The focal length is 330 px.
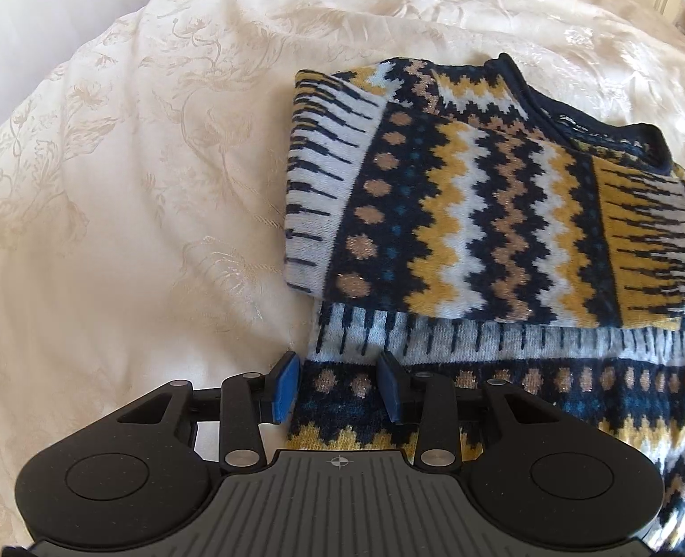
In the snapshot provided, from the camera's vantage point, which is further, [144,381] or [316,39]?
[316,39]

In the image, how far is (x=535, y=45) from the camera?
0.233 metres

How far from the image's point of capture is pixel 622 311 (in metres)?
0.130

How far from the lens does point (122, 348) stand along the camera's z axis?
0.145m

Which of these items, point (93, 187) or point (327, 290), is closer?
point (327, 290)

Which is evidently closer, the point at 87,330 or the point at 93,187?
the point at 87,330

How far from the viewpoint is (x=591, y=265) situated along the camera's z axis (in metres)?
0.142

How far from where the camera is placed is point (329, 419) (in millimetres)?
128

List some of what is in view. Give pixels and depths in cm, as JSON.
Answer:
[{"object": "small knit sweater", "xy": [476, 201], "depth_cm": 15.8}, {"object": "navy neckline", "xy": [542, 104], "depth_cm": 20.2}]

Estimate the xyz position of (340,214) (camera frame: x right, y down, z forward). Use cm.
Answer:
(-0.1, -3.0, 15.5)

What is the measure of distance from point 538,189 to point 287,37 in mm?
238

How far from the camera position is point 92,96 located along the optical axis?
21.8cm

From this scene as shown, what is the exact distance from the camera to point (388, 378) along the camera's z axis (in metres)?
0.112

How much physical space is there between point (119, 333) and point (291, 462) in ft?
0.461

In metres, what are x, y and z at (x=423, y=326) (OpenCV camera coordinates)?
(0.036, 0.021, 0.144)

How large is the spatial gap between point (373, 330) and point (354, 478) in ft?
0.298

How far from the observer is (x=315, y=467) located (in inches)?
2.30

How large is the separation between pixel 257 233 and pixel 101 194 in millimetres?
124
